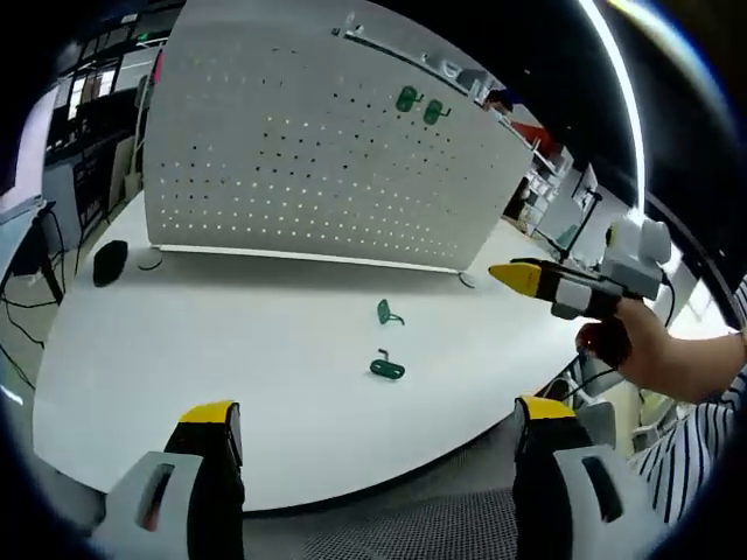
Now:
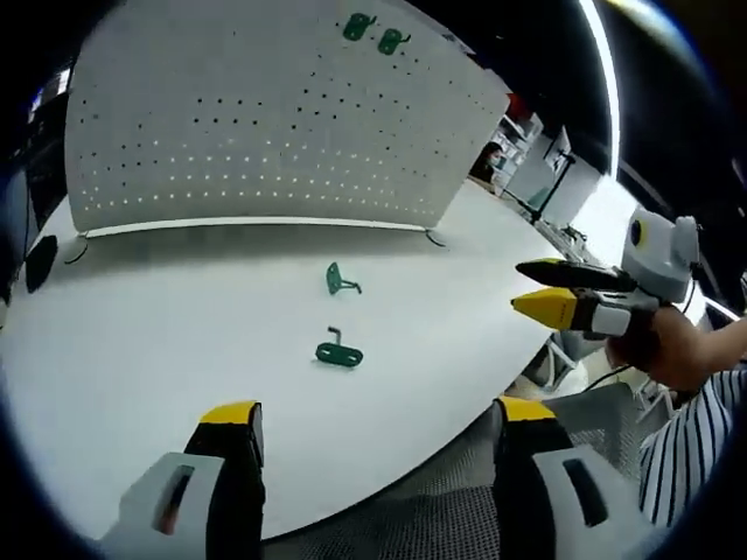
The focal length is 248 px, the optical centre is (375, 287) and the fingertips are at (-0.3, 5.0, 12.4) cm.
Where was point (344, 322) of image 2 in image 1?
[391, 345]
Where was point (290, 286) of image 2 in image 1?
[347, 315]
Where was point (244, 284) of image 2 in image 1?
[309, 310]
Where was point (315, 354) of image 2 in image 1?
[369, 367]
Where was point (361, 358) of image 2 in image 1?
[403, 372]
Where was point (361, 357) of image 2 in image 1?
[403, 371]
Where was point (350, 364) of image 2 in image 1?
[395, 377]
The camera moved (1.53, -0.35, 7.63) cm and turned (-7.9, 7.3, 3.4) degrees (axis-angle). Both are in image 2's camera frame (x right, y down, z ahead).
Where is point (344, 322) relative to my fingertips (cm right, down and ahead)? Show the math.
Same point in image 1: (391, 345)
Lens distortion: small
Without the rotation = (391, 345) rotated by (7.9, -7.3, -3.4) degrees = (362, 310)
Disparity in x = 362 - 344 = 18 px
Pixels from centre = 362 - 375 = -13 px
Depth = (focal length · move right - pixels from centre · move ahead) / disparity = (248 · 1.53 - (-13) · 7.63) / 18 = (379.44 - (-99.19)) / 18 = 478.63 / 18 = 26.6 cm
Right of the camera = (x - centre x) · depth / focal length = (344 - 375) · 26.6 / 248 = -3.3 cm
Down from the camera = (y - centre y) · depth / focal length = (322 - 287) · 26.6 / 248 = 3.8 cm
From the fingertips = (right, down, depth) - fingertips = (-3.3, 3.8, 26.6) - (-0.3, 5.0, 12.4) = (-3.0, -1.2, 14.2) cm
Between the fingers? no
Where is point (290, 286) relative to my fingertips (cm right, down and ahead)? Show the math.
Same point in image 1: (347, 315)
Lens distortion: too large to triangulate
Estimated depth ≈ 28.0 cm
Right of the camera ≈ -10.1 cm
Down from the camera ≈ -0.1 cm
From the fingertips = (right, down, depth) - fingertips = (-10.1, -0.1, 28.0) - (-0.3, 5.0, 12.4) = (-9.8, -5.1, 15.6) cm
Between the fingers? no
